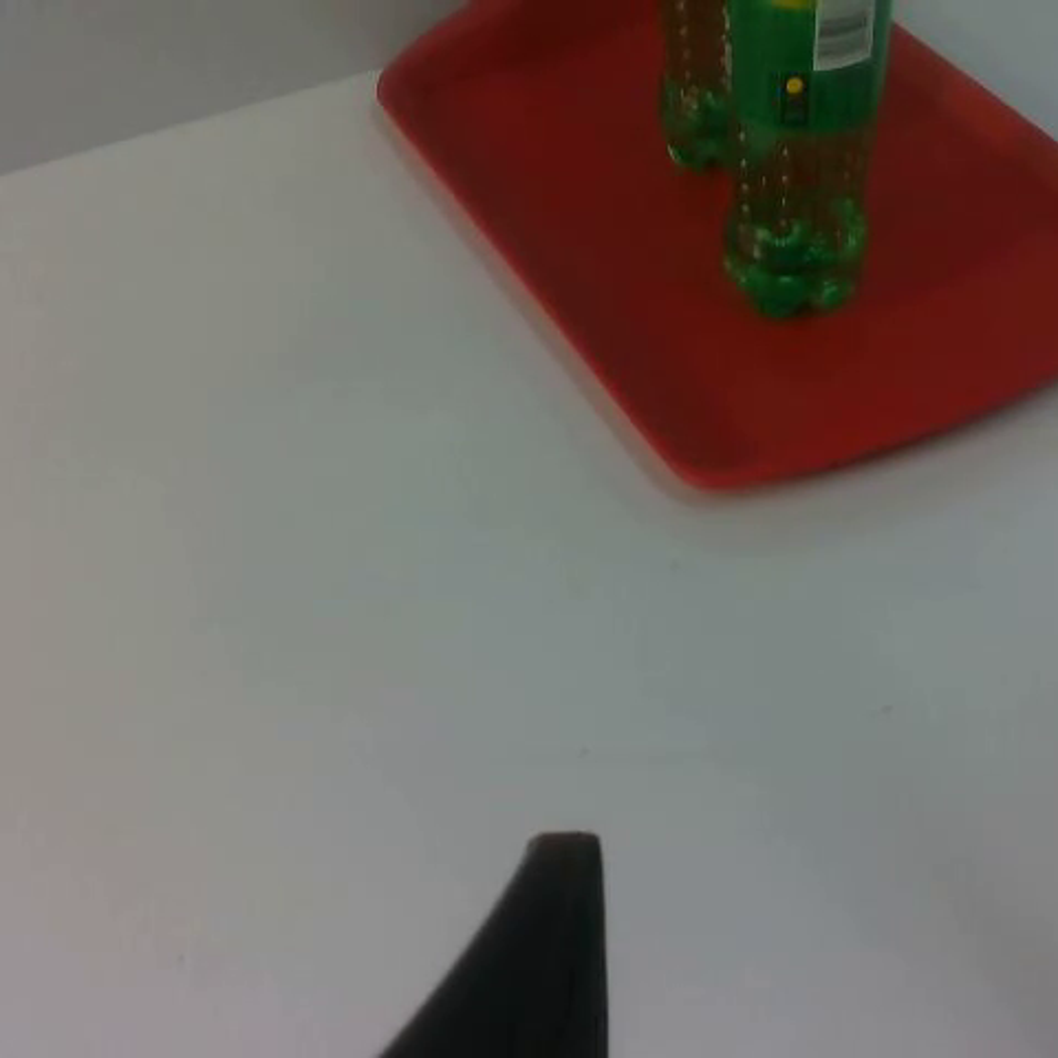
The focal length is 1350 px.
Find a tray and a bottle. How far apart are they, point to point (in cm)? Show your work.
Tray: at (1015, 265), depth ~ 60.1 cm
Bottle: at (810, 56), depth ~ 48.7 cm
Gap across the image ~ 11.7 cm
Depth gap = 60.1 - 48.7 = 11.4 cm
Straight-line distance = sqrt(gap across the image**2 + depth gap**2) = sqrt(11.7**2 + 11.4**2) = 16.3 cm
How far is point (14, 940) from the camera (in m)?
0.423
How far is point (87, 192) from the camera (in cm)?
67.4
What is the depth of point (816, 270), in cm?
57.0
